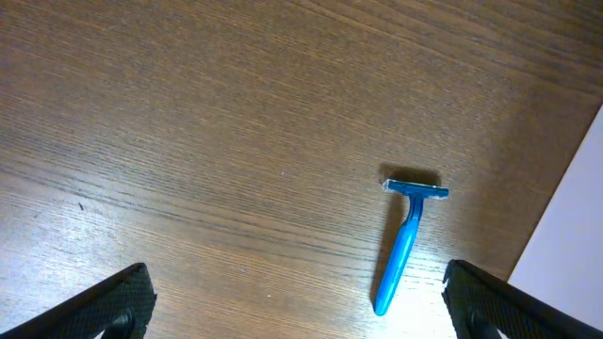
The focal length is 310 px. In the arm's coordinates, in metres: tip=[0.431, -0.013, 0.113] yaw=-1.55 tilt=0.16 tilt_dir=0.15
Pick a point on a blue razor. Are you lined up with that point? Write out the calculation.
Blue razor: at (417, 191)
Where the gripper would land: (305, 167)
Error right in the picture ≈ 0.075 m
Error up in the picture ≈ -0.014 m
Picture right, in the arm's axes = (cos(yaw), sin(yaw)) = (cos(-1.55), sin(-1.55)) = (0.021, -1.000)
Picture up, in the arm's axes = (-sin(yaw), cos(yaw)) = (1.000, 0.021)
Move = error right · picture right + error up · picture up = 0.075 · (0.021, -1.000) + (-0.014) · (1.000, 0.021) = (-0.012, -0.075) m
New position = tip + move = (0.431, -0.013) + (-0.012, -0.075) = (0.419, -0.088) m
Distance to move = √((-0.012)² + (-0.075)²) = 0.076 m
Lined up (within 0.02 m)? 0.076 ≥ 0.02, so no
